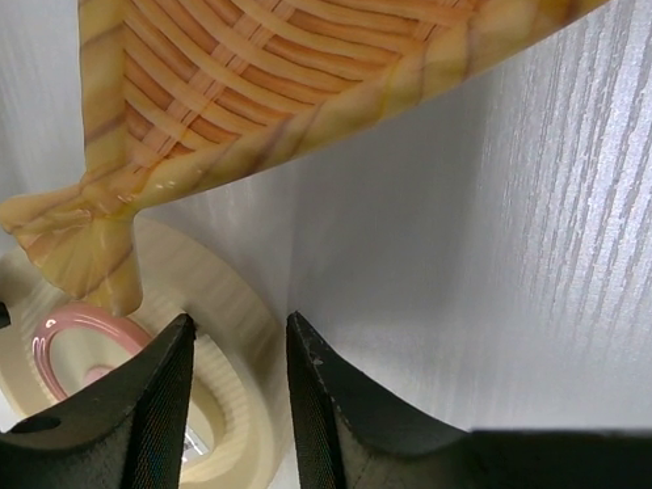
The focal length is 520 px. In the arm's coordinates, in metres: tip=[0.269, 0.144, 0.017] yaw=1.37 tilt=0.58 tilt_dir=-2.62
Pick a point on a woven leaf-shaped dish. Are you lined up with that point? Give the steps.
Woven leaf-shaped dish: at (239, 49)
Spot straight below the gripper: (239, 319)
Offset right in the image ~ 0.011 m
Offset up in the image ~ 0.076 m
Image right, in the arm's axes = (cos(yaw), sin(yaw)) = (cos(1.37), sin(1.37)) = (0.199, 0.980)
Image up, in the arm's axes = (-sin(yaw), cos(yaw)) = (-0.980, 0.199)
Move = offset right * image right + offset up * image up = 0.011 * (0.199, 0.980) + 0.076 * (-0.980, 0.199) = (-0.072, 0.026) m
New position = tip + move = (0.269, 0.144) + (-0.072, 0.026) = (0.197, 0.170) m
Length of the move = sqrt((-0.072)**2 + 0.026**2) = 0.077 m
Lined up (within 0.02 m)? 0.077 >= 0.02, so no
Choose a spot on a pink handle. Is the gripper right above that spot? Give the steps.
Pink handle: at (72, 316)
Spot straight below the gripper: (239, 319)
Offset right in the image ~ -0.052 m
Offset up in the image ~ -0.006 m
Image right, in the arm's axes = (cos(yaw), sin(yaw)) = (cos(1.37), sin(1.37)) = (0.199, 0.980)
Image up, in the arm's axes = (-sin(yaw), cos(yaw)) = (-0.980, 0.199)
Move = offset right * image right + offset up * image up = -0.052 * (0.199, 0.980) + (-0.006) * (-0.980, 0.199) = (-0.004, -0.052) m
New position = tip + move = (0.269, 0.144) + (-0.004, -0.052) = (0.265, 0.092) m
Length of the move = sqrt((-0.004)**2 + (-0.052)**2) = 0.052 m
Lined up (within 0.02 m)? 0.052 >= 0.02, so no
